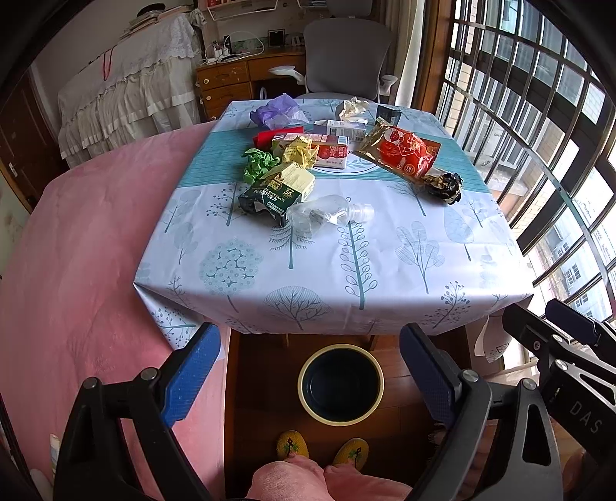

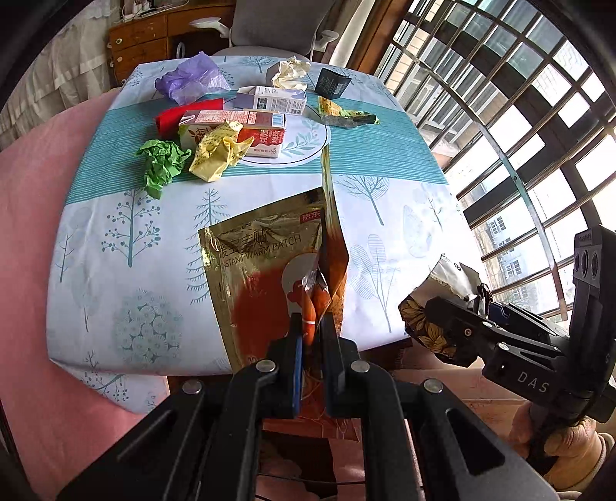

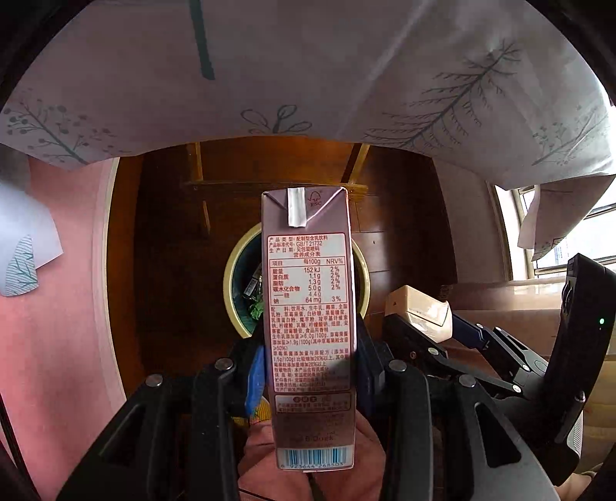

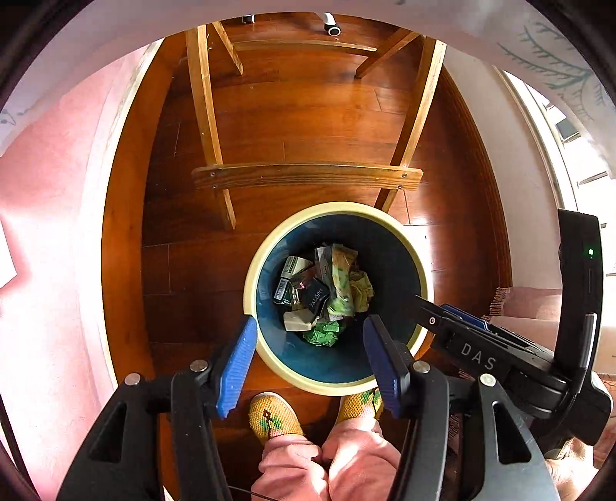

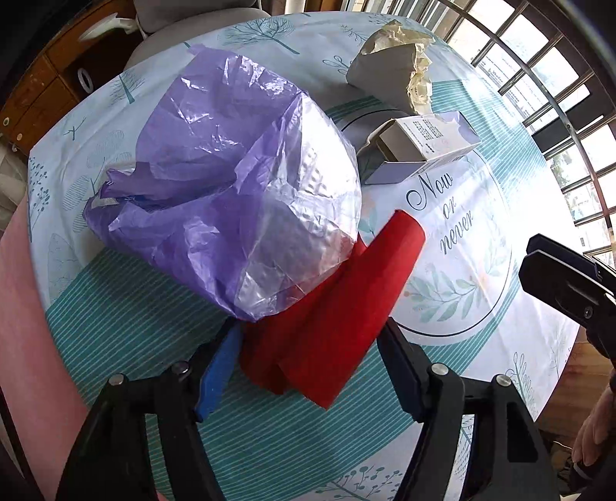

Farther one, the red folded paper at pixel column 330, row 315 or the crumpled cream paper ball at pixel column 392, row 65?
the crumpled cream paper ball
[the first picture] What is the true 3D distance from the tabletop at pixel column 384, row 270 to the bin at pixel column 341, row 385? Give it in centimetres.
62.3cm
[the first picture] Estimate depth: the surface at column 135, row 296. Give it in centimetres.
43.2cm
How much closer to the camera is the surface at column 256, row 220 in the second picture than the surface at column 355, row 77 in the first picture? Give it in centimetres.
85.6cm
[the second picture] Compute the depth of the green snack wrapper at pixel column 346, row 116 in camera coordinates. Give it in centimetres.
34.6cm
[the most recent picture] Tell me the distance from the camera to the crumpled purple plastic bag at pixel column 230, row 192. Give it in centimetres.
7.4cm
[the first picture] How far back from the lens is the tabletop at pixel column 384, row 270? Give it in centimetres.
29.7cm
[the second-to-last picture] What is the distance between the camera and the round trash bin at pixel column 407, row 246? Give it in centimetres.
28.8cm
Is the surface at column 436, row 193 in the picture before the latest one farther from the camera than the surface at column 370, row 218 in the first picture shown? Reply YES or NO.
YES
